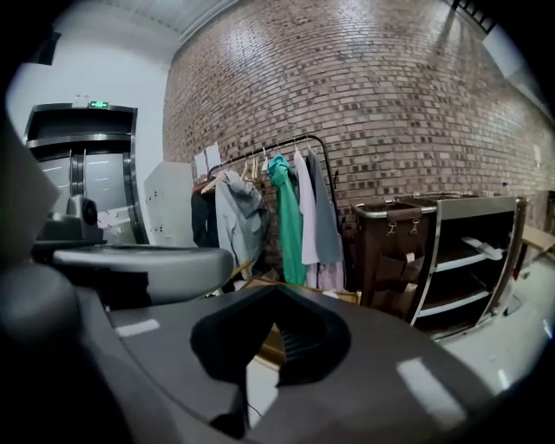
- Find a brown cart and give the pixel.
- 389,251
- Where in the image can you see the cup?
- No cup in view, so I can't say.
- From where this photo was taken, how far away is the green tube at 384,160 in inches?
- I'd need a view that shows the green tube, and this one doesn't.
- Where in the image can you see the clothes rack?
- 289,217
